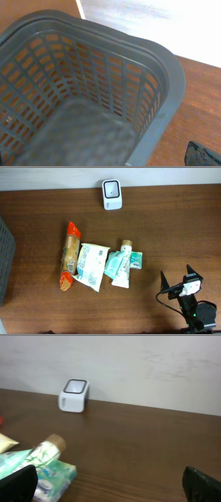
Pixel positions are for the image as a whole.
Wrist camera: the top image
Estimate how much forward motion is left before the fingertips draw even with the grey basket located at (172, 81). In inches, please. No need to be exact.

5

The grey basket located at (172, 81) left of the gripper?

no

